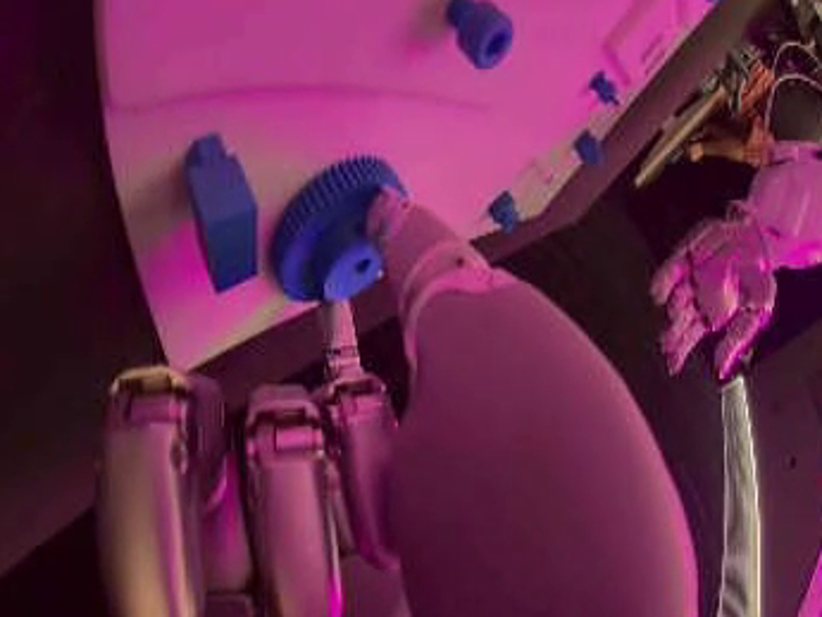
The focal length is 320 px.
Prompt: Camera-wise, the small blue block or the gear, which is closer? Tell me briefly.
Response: That's the small blue block.

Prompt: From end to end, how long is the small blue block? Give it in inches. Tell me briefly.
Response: I'd guess 1.2 in.

